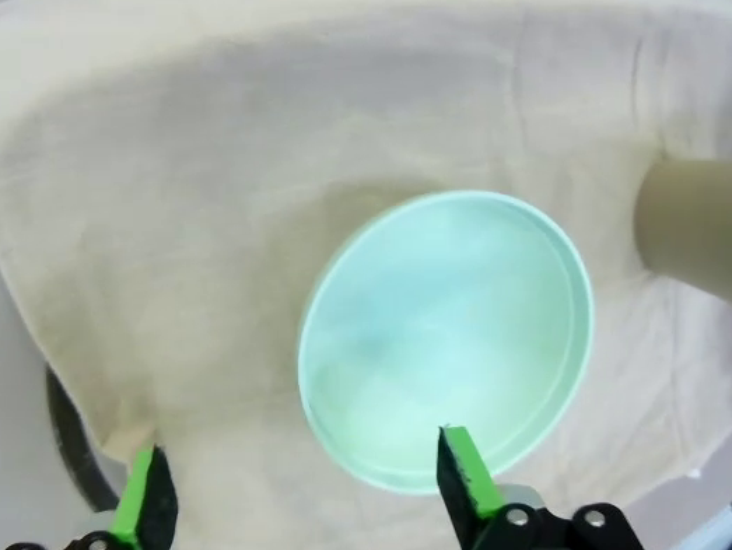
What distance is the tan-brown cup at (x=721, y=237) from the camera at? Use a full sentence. The z-distance from the camera to the tan-brown cup at (x=721, y=237) is 186 mm.
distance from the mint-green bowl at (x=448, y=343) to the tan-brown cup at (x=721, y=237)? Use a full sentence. The 3D distance between the mint-green bowl at (x=448, y=343) and the tan-brown cup at (x=721, y=237) comes to 134 mm.
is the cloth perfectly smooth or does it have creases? it has creases
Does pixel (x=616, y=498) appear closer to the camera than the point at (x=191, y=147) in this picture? no
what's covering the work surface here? a cream-colored cloth
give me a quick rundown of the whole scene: A round mint-green bowl sits on a wrinkled cream cloth, with a tan cylindrical object partly in view at the right edge. Two gripper fingers with bright green and black tips come in from the bottom of the frame.
